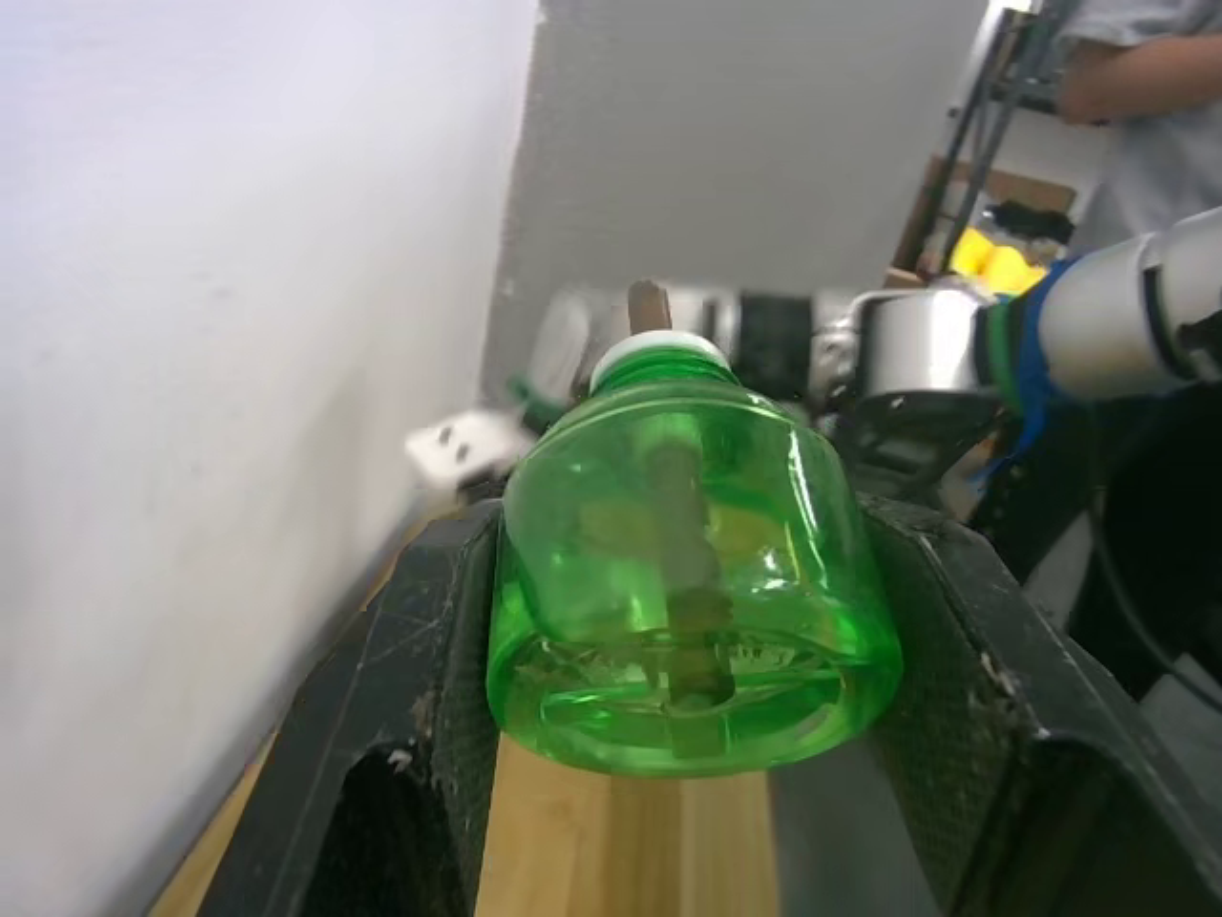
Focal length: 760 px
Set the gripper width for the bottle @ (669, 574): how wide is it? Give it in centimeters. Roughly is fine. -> 4 centimeters
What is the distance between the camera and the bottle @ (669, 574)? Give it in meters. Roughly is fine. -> 0.07 meters
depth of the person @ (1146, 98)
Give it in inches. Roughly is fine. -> 35 inches
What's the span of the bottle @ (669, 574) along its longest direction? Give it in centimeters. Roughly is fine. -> 6 centimeters
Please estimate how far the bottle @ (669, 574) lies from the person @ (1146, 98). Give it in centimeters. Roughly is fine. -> 113 centimeters
